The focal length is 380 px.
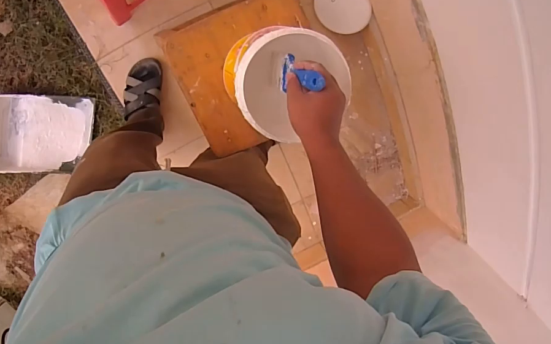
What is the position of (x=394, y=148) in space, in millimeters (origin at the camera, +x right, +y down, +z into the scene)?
(453, -104, 1404)

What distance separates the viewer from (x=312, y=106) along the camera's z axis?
504 millimetres

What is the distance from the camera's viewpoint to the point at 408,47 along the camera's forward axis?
3.327 feet

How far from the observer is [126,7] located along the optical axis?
88.9cm

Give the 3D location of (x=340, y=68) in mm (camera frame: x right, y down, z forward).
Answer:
(107, -170, 595)

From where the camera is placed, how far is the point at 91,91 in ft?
3.681

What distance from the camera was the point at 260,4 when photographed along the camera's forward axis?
0.683m

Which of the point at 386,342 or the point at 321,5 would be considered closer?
the point at 386,342

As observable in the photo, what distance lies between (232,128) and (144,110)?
44.7 centimetres

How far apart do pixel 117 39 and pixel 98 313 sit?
1.028 m

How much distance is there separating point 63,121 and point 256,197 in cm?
88.8

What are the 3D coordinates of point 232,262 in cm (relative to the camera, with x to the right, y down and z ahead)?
(-2.9, 6.2, 25.3)

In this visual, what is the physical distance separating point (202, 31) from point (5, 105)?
33.22 inches

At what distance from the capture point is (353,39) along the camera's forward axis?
1.195m

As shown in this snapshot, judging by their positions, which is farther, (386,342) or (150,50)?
(150,50)

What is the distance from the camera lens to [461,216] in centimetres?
117.0

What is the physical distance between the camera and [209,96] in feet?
2.381

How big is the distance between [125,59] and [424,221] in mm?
1190

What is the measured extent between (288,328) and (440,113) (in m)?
1.001

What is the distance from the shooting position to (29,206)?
1188 millimetres
